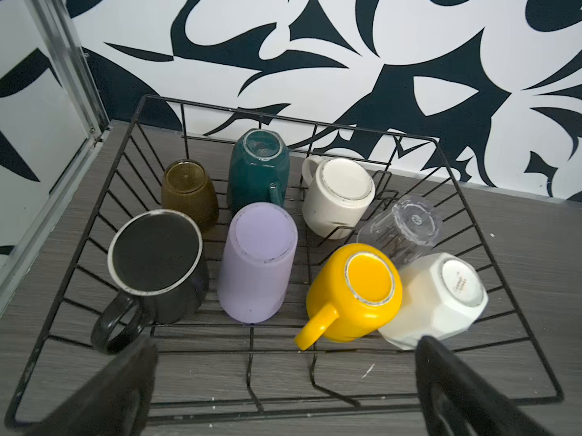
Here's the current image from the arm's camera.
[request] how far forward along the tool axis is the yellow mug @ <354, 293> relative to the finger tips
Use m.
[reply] 0.120 m.
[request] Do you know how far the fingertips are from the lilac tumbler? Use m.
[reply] 0.129 m.
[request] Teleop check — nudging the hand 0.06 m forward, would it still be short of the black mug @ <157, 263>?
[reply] Yes.
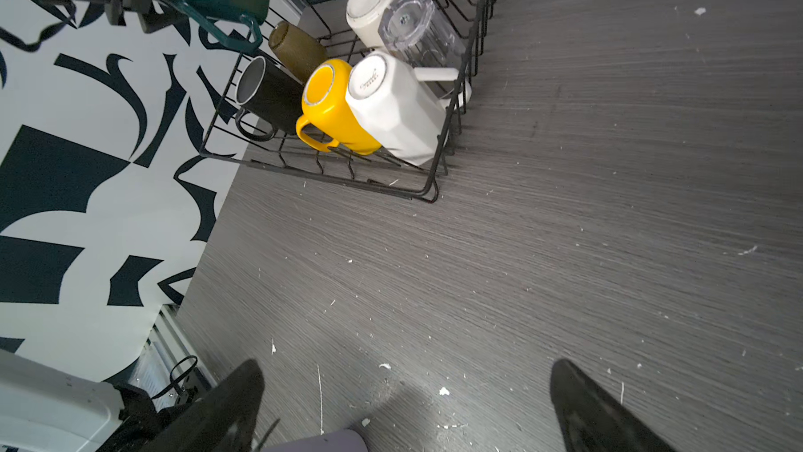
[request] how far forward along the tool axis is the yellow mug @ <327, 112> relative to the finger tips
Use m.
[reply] 0.278 m.
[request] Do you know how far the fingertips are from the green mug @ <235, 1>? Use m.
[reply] 0.388 m.
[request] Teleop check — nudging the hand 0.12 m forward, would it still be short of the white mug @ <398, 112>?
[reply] Yes.
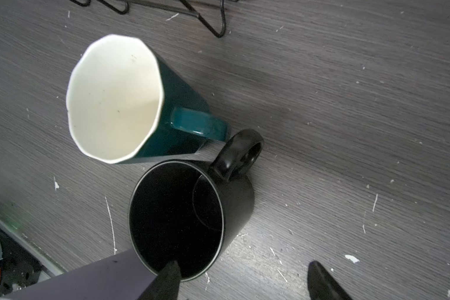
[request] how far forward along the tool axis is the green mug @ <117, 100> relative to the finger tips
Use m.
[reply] 0.113 m.
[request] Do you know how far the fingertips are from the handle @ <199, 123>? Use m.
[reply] 0.090 m.
